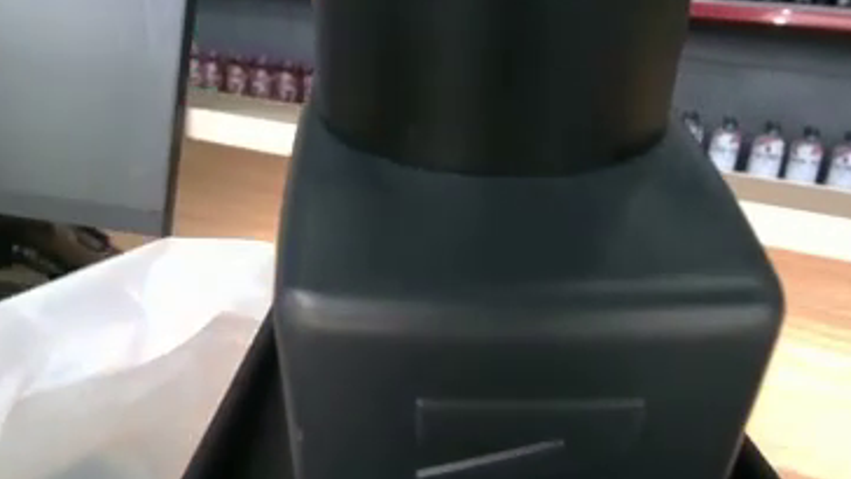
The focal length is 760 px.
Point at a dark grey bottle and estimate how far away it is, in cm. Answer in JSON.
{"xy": [531, 297], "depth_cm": 5.3}
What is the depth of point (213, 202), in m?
0.56
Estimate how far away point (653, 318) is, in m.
0.05
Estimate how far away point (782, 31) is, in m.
1.60
